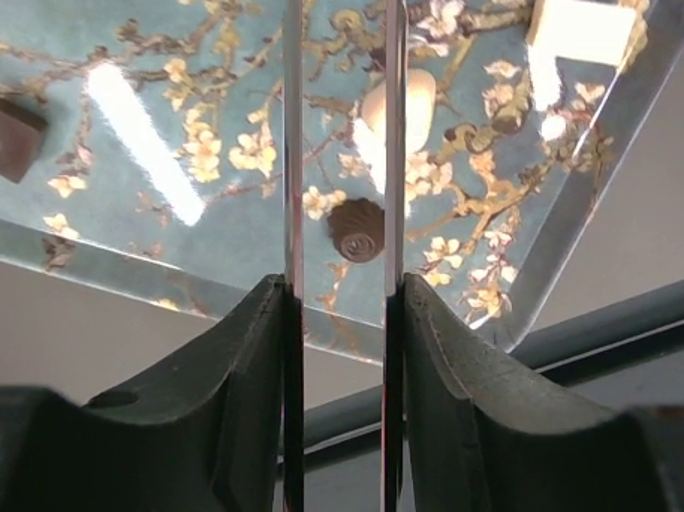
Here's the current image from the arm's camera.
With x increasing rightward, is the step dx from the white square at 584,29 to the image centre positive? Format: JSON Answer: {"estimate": "no"}
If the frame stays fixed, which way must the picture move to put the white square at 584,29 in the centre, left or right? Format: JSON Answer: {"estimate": "left"}
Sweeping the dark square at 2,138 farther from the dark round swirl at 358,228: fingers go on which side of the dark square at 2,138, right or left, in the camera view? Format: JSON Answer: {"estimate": "right"}
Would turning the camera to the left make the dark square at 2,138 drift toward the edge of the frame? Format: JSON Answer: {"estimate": "no"}
